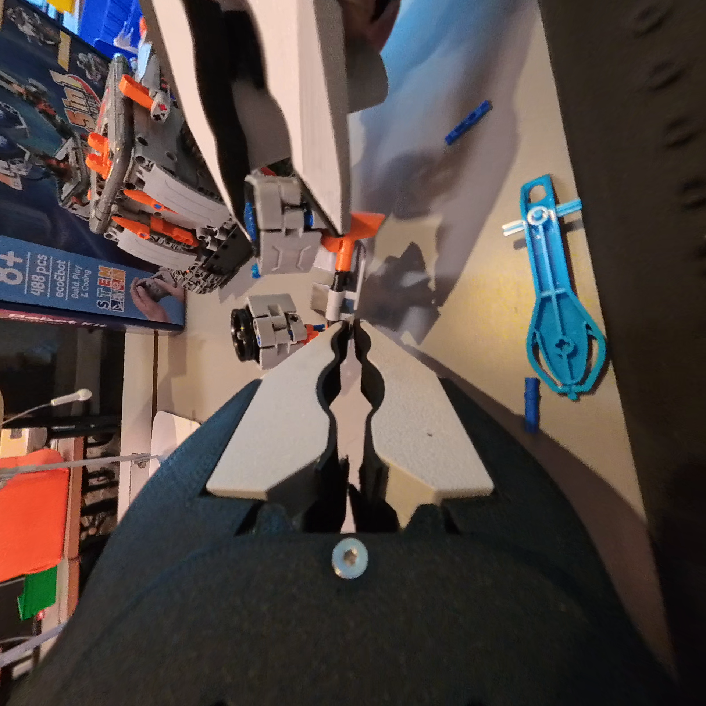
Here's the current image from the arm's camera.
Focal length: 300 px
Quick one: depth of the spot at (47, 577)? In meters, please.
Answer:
1.337 meters
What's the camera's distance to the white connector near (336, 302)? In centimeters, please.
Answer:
13.2 centimeters
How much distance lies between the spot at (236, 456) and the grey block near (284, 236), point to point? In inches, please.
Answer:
3.3 inches
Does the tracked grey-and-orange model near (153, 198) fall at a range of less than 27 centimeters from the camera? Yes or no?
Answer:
Yes
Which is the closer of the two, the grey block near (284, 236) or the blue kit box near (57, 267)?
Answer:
The grey block
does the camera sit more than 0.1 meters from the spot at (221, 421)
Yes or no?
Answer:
No
